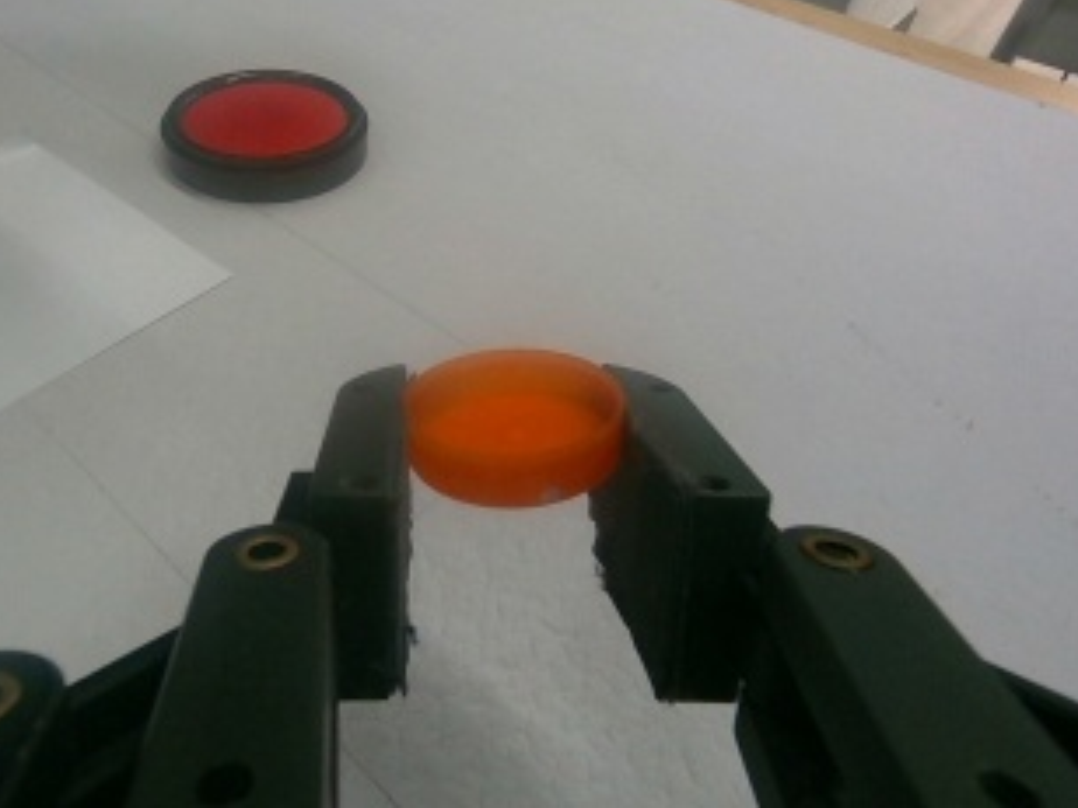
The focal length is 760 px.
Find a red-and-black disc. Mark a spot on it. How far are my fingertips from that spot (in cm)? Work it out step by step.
Where the fingertips would meet: pixel (496, 431), depth ≈ 11.2 cm
Red-and-black disc: pixel (264, 127), depth ≈ 25.2 cm
Ahead = object depth - fingertip depth = 25.2 - 11.2 = 14.0 cm
Right of the fingertips ≈ -6.6 cm
Down from the fingertips ≈ -9.3 cm
Distance = √(ahead² + right² + down²) = √(14.0² + (-6.6)² + (-9.3)²) = 18.1 cm
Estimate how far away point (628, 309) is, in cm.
21.7
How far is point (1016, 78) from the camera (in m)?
0.391
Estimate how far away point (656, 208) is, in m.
0.254
